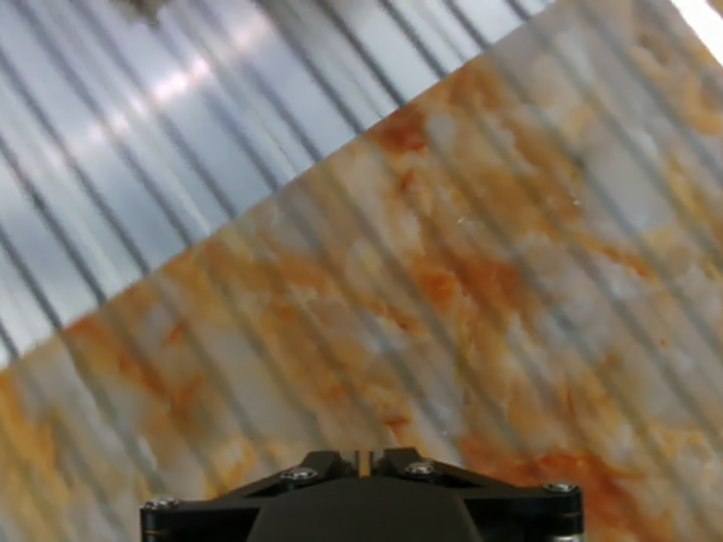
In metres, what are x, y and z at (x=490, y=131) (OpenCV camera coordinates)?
(0.101, -0.109, 0.533)

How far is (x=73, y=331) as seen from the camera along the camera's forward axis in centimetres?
53.3

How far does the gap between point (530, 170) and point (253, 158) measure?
0.715 feet

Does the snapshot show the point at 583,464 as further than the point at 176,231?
No

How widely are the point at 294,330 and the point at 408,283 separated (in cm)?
9.5

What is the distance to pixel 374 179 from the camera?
0.534m

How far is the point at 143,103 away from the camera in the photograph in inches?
21.91

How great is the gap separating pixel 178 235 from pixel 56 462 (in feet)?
0.643

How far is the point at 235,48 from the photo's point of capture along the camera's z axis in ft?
1.830

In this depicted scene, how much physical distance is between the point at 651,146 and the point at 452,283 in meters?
0.185

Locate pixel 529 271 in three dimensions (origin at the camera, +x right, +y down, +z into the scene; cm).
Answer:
(12.8, 0.1, 51.7)

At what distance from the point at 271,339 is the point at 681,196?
1.083ft

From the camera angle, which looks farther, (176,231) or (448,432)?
(176,231)

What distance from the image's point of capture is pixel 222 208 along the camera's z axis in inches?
21.25

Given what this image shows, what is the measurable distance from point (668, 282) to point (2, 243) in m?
0.518

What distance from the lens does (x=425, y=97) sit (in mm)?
541

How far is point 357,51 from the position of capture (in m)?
0.550

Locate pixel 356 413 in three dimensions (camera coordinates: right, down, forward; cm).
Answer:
(-0.4, 10.7, 51.1)

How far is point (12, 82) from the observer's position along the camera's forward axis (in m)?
0.567

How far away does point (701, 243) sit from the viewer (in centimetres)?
51.1
